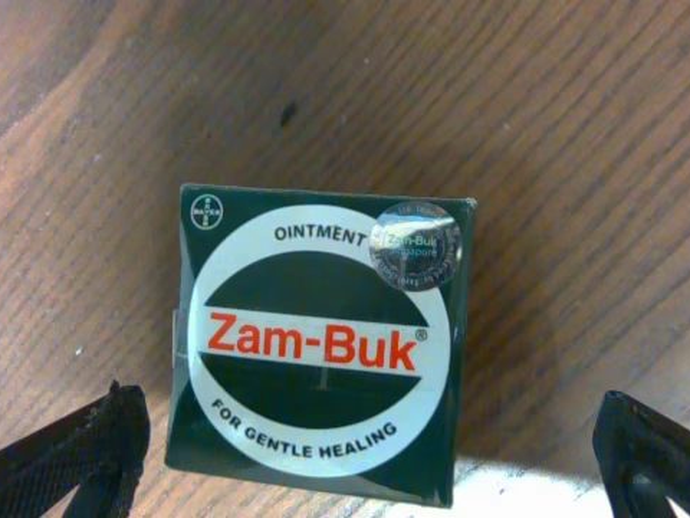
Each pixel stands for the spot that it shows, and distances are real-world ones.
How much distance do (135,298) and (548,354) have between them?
0.365ft

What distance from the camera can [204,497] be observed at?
0.131 meters

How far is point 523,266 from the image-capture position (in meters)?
0.110

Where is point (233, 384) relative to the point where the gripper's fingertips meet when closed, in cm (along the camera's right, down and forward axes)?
(-2.8, -0.9, 0.3)

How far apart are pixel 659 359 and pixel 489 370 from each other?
0.127 feet

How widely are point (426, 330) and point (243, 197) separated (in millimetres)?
46

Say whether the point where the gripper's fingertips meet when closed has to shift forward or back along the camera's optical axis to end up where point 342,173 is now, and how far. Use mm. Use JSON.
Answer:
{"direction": "forward", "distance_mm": 25}

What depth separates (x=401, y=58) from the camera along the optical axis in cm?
11.6

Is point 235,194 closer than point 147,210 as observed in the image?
Yes

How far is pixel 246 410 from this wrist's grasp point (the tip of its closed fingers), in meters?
0.026

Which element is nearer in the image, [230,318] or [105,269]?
[230,318]

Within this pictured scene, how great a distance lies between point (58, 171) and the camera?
14.0 centimetres

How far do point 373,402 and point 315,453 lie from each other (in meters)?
0.016

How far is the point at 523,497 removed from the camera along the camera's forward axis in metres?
0.111

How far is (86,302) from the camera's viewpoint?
13.8cm

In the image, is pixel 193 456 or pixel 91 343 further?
pixel 91 343

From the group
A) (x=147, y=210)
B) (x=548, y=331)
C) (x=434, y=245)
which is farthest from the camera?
(x=147, y=210)

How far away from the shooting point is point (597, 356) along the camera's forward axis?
107 mm

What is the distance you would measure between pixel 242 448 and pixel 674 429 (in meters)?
0.080

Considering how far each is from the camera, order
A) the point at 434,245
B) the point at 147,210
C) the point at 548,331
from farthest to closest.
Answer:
the point at 147,210, the point at 548,331, the point at 434,245

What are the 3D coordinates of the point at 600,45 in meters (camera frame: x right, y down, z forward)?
(0.060, -0.050, 0.106)

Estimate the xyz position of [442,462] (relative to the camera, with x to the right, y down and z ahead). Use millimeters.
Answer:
(19, 39, 89)

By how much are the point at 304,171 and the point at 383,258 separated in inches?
1.69

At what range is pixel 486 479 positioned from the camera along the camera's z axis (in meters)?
0.113

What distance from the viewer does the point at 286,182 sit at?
12.4cm

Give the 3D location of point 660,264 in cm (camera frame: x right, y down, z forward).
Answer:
(7.3, 0.1, 10.3)

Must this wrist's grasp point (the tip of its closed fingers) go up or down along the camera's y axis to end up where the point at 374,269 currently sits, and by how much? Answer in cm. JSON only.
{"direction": "up", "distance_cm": 3.2}
